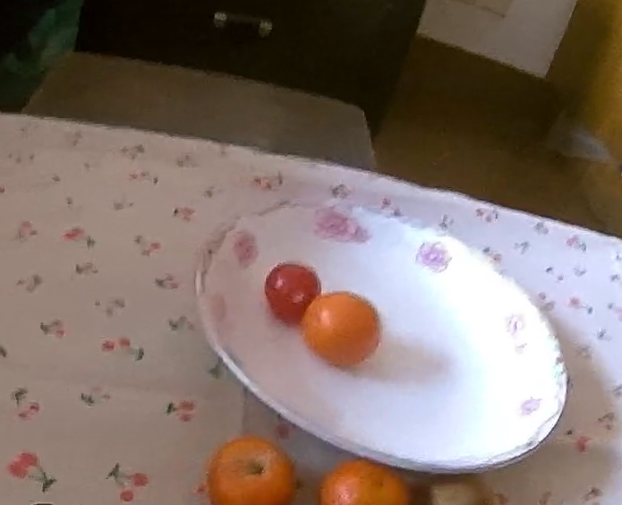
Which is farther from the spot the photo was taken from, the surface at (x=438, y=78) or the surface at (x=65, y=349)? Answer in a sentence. Measured from the camera, the farther of the surface at (x=438, y=78) and the surface at (x=65, y=349) is the surface at (x=438, y=78).
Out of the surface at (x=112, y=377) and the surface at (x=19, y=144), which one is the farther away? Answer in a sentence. Of the two, the surface at (x=112, y=377) and the surface at (x=19, y=144), the farther is the surface at (x=19, y=144).
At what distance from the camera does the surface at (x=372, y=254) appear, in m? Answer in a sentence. From the lens, the surface at (x=372, y=254) is about 0.382 m away.
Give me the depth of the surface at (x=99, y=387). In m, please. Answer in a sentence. The range from the camera to the surface at (x=99, y=387) is 0.265 m.
